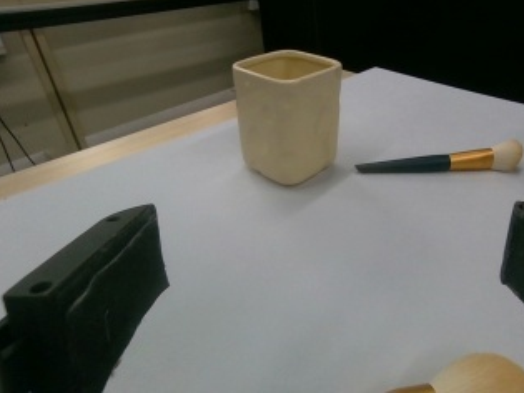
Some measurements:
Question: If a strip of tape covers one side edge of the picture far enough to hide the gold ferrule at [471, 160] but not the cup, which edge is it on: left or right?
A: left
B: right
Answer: B

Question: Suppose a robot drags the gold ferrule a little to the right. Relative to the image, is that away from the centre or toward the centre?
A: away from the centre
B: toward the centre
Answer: A

